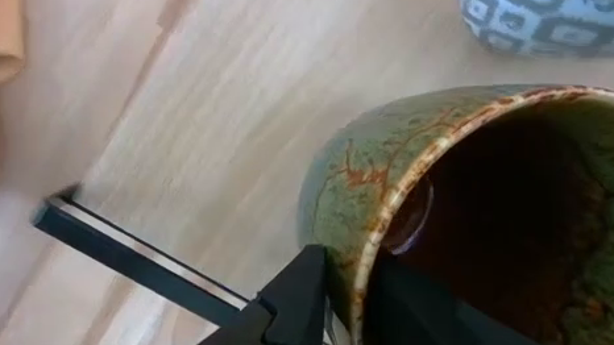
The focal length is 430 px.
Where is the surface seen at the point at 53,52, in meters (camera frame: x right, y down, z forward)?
(-0.191, -0.091, 0.323)

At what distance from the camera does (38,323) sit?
0.338 meters

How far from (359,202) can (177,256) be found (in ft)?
0.462

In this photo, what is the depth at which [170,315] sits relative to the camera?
0.361 meters

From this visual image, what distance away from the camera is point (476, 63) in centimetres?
23.8

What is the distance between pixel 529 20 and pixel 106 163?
7.23 inches

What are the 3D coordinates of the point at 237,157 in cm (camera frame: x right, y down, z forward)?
(-3.5, -0.7, 21.6)

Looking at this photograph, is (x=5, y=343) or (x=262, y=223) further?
(x=5, y=343)

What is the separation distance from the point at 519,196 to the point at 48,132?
32.9 centimetres

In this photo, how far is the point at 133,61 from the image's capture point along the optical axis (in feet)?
1.106

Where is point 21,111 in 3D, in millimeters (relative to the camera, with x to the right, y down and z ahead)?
(-215, -46, 321)

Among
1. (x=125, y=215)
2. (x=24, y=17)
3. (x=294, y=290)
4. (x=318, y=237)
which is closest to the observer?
(x=294, y=290)

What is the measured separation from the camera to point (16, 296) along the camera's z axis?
13.07 inches

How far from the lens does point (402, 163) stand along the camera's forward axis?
8.2 cm

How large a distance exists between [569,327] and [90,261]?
0.337 metres

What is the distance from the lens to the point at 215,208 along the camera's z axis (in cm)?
21.5

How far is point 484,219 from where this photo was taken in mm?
157

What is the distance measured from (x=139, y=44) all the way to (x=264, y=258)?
214 millimetres

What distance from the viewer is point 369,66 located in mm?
225

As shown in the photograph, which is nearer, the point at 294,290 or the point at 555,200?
the point at 294,290

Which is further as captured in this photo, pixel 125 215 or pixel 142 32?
pixel 142 32

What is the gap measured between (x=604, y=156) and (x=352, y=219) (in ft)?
0.232

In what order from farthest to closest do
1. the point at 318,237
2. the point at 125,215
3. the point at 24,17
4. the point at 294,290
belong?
the point at 24,17, the point at 125,215, the point at 318,237, the point at 294,290
